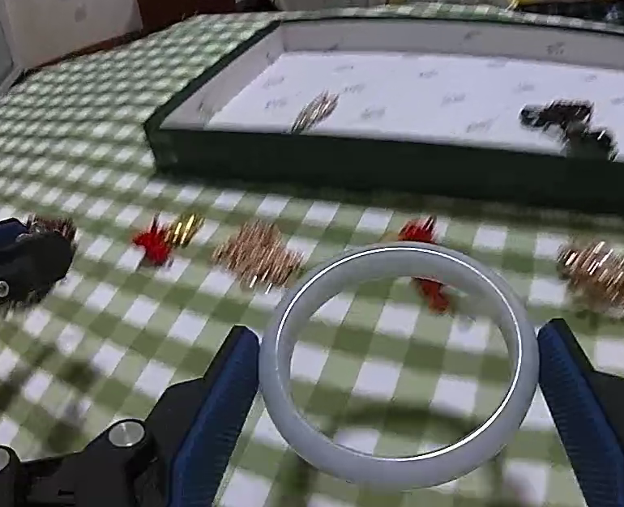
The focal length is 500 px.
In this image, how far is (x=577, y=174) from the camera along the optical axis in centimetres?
20.5

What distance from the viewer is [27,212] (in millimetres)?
308

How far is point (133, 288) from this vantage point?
0.771 feet

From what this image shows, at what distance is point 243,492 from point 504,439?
0.303 feet

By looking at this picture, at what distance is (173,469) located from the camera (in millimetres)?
73

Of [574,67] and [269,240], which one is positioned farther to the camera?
[574,67]

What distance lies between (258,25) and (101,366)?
435 mm

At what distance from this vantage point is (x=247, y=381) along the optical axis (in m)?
0.110

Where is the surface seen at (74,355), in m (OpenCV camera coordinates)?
(-0.111, 0.048, 0.208)

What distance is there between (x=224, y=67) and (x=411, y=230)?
225 millimetres

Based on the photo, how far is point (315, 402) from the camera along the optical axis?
0.174 meters

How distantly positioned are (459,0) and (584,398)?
1.986 ft

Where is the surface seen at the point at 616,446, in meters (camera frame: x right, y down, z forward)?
(0.047, 0.033, 0.065)

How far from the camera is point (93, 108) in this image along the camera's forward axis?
42.9cm

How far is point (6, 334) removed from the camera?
0.736ft

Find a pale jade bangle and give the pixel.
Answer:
(399, 464)

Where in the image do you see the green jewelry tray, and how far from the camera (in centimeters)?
(436, 168), 23.5 centimeters

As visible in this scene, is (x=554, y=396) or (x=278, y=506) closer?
(x=554, y=396)

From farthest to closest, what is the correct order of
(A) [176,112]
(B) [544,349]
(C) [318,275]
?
(A) [176,112], (C) [318,275], (B) [544,349]
